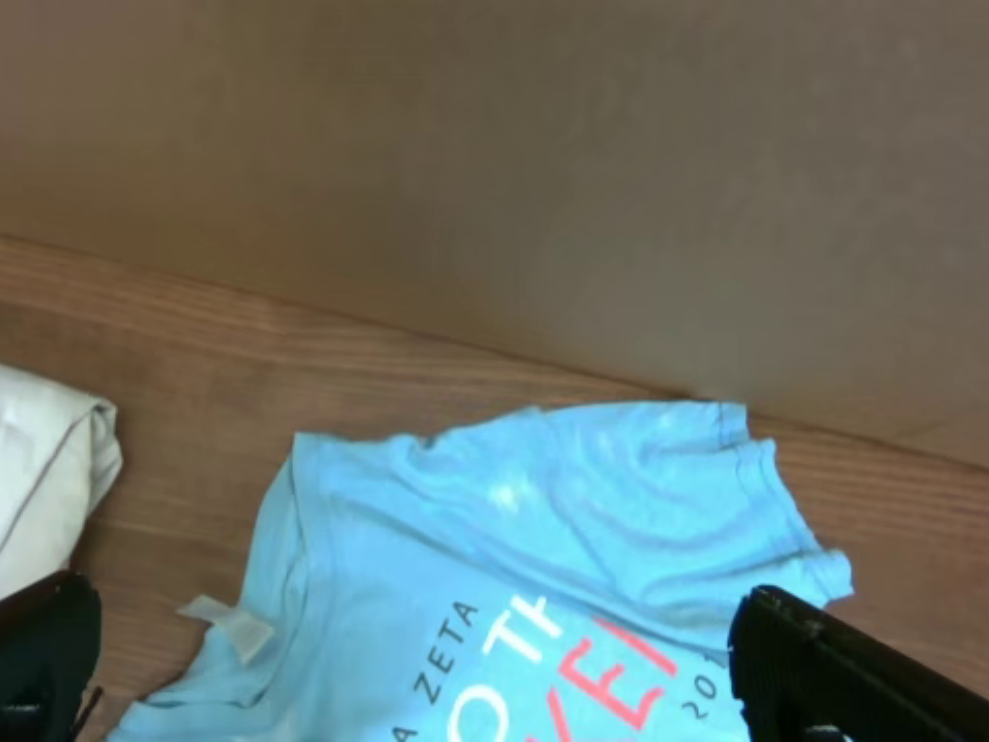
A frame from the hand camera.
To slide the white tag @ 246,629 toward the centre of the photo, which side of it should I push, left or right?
left
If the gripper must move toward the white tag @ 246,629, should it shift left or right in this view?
left
